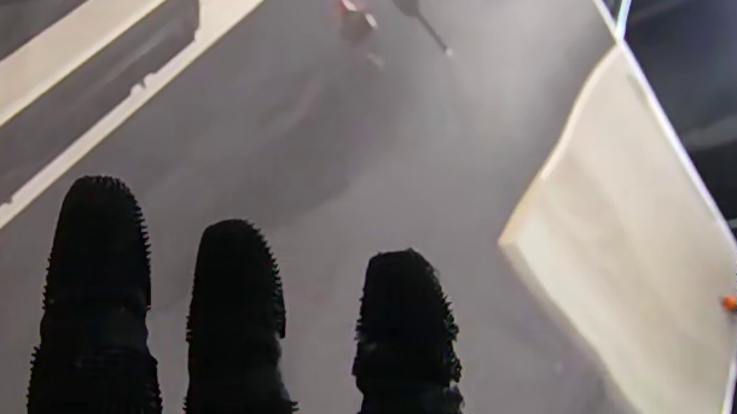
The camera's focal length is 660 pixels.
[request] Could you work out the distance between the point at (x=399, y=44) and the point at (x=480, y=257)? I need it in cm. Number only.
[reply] 28.2
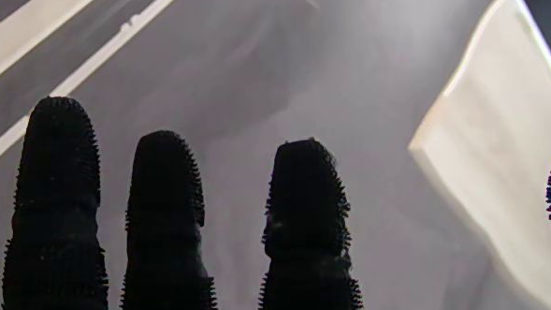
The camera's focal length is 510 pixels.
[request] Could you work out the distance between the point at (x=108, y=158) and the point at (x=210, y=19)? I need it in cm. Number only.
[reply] 24.0
